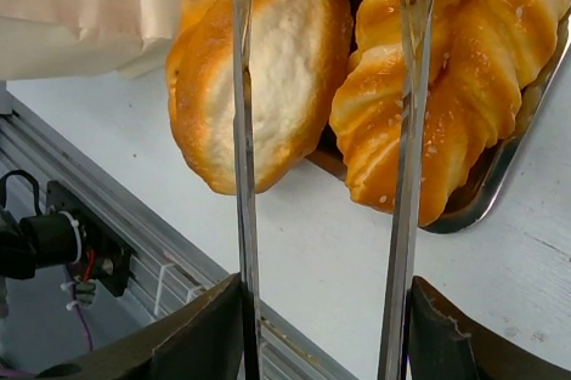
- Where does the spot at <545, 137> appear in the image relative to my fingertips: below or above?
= above
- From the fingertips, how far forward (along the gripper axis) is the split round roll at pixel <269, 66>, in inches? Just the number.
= 6.0
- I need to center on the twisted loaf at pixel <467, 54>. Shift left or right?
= right
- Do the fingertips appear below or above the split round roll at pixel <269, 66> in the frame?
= below
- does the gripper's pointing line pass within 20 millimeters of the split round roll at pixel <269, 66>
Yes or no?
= no
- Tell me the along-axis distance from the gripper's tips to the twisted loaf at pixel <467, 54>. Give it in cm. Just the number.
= 12.4
